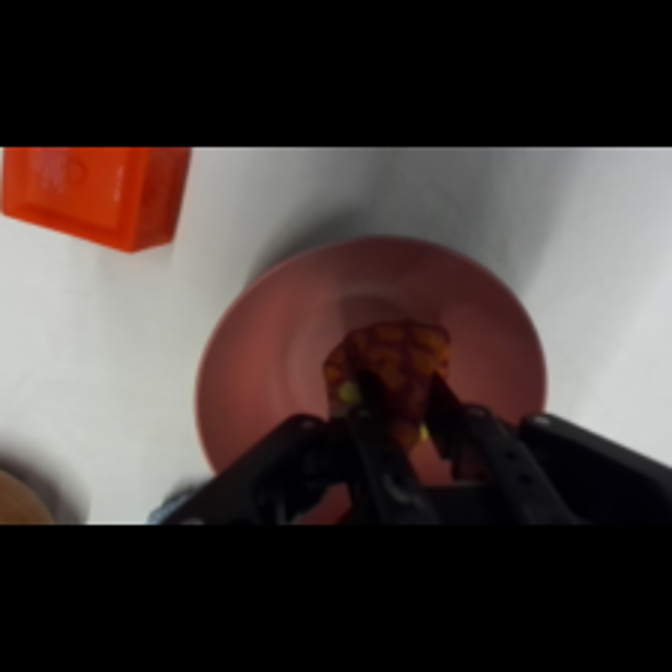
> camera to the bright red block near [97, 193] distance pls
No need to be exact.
Roughly 15 cm.
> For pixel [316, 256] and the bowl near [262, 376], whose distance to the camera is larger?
The bowl near [262, 376].
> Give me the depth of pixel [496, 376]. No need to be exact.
Roughly 20 cm.
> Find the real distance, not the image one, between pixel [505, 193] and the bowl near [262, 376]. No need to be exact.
Roughly 18 cm.
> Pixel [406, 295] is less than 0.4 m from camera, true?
Yes.
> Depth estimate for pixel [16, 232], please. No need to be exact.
Roughly 20 cm.
